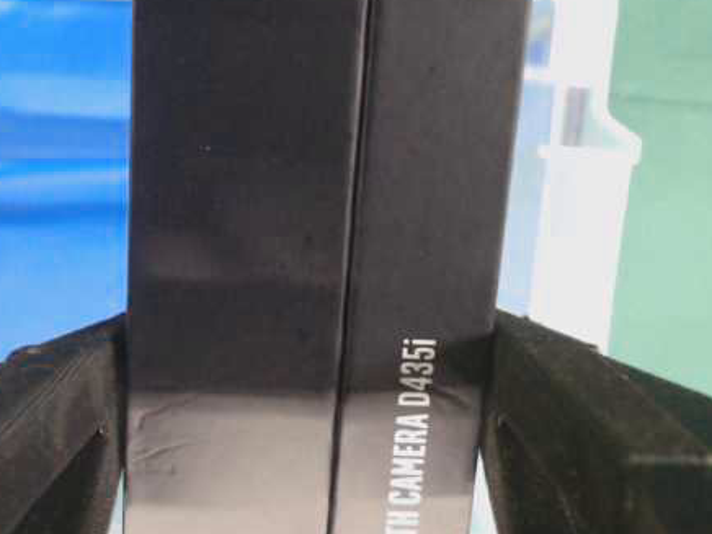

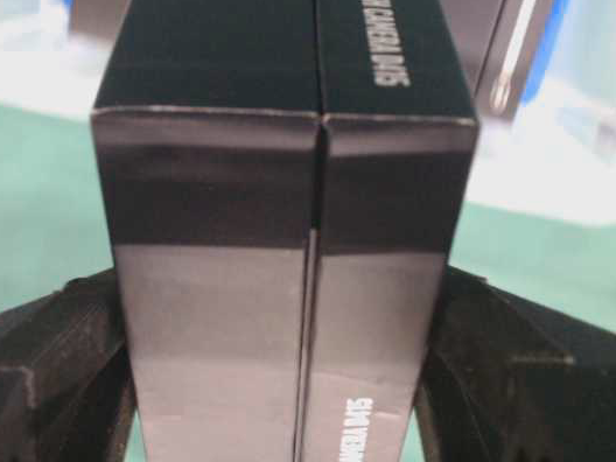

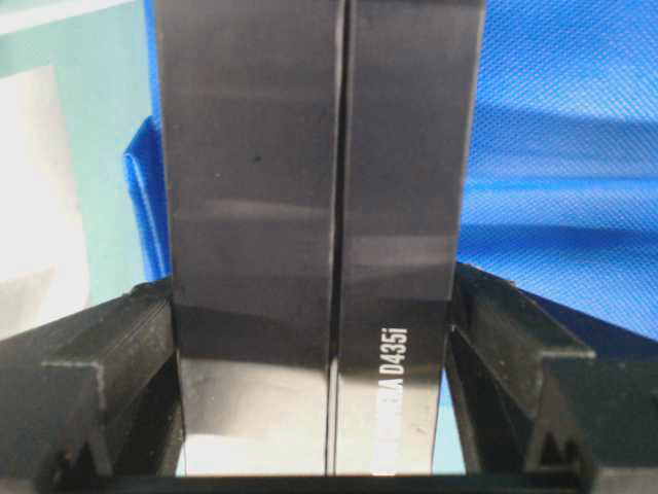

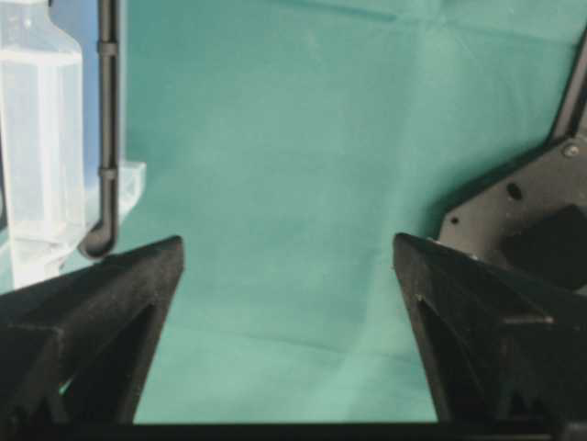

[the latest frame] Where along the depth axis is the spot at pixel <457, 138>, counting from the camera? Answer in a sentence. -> The distance from the camera to the spot at pixel <457, 138> is 37.6cm.
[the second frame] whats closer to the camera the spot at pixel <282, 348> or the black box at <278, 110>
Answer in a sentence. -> The spot at pixel <282, 348> and the black box at <278, 110> differ in depth, and the closer of them is the black box at <278, 110>.
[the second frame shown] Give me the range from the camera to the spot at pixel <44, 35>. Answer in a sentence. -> Along the camera's viewing axis, the spot at pixel <44, 35> is 39.6cm out.
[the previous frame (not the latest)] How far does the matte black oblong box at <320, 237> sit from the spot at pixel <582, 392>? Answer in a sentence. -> The spot at pixel <582, 392> and the matte black oblong box at <320, 237> sit about 5.4cm from each other.
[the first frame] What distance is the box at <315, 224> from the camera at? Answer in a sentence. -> Measured from the camera, the box at <315, 224> is 14.1cm away.
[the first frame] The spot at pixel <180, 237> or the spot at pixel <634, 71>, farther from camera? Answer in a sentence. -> From the camera's viewpoint, the farther of the spot at pixel <180, 237> and the spot at pixel <634, 71> is the spot at pixel <634, 71>.
